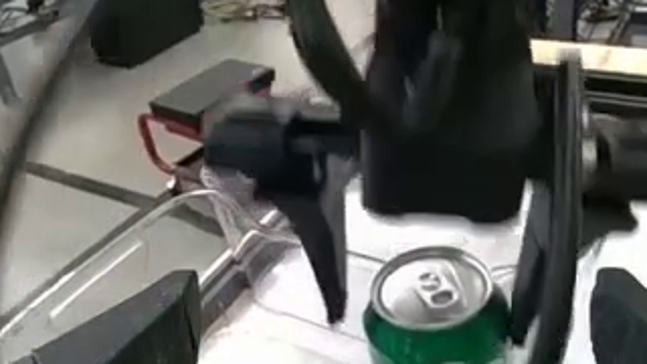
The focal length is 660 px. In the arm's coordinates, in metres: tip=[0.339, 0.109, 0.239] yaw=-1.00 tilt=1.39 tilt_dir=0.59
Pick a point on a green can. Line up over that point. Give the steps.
Green can: at (439, 306)
Where the gripper would land: below the picture
Offset right in the picture ≈ 0.017 m
Offset up in the picture ≈ 0.129 m
Picture right, in the arm's axes = (cos(yaw), sin(yaw)) = (cos(-1.00), sin(-1.00)) = (0.540, -0.841)
Picture up, in the arm's axes = (-sin(yaw), cos(yaw)) = (0.841, 0.540)
Move = offset right × picture right + offset up × picture up = 0.017 × (0.540, -0.841) + 0.129 × (0.841, 0.540) = (0.118, 0.055) m
Target = tip + move = (0.339, 0.109) + (0.118, 0.055) = (0.457, 0.164) m
Length of the move = √(0.118² + 0.055²) = 0.130 m
Lined up to begin with (within 0.02 m)? 0.130 ≥ 0.02, so no
